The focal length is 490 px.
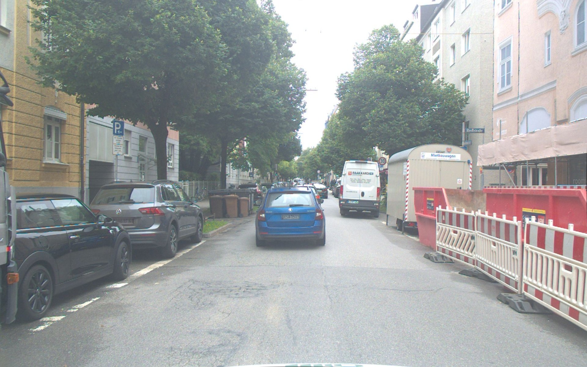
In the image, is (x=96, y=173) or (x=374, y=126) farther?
(x=374, y=126)

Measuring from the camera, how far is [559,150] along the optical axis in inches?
618

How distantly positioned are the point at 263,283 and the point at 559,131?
12321 millimetres

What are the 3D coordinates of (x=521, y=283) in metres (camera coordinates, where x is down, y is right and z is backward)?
(1.37, 3.12, -6.91)

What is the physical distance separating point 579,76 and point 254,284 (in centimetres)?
1362

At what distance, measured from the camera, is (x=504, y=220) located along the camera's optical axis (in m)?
7.50

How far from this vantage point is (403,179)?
16.9 metres

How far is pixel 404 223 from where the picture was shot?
16.2 meters

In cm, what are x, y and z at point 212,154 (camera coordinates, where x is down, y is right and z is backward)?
(-230, -792, -4549)

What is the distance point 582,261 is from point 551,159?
14.0m

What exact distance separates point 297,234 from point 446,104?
2103 cm

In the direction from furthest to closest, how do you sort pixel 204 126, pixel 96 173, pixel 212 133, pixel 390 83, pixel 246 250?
pixel 390 83 → pixel 212 133 → pixel 204 126 → pixel 96 173 → pixel 246 250

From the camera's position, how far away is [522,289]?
681 centimetres

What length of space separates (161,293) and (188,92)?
40.7 ft

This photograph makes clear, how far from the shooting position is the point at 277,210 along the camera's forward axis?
11369 millimetres

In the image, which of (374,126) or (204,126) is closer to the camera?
(204,126)

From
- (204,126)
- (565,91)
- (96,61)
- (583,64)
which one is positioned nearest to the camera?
(96,61)

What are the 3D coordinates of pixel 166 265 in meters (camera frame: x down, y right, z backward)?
(1.59, -2.58, -9.66)

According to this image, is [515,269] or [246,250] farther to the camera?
[246,250]

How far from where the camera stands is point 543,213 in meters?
6.65

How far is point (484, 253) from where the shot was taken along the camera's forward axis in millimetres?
8628

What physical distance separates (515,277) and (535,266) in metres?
0.78

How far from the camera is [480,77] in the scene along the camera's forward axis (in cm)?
2914
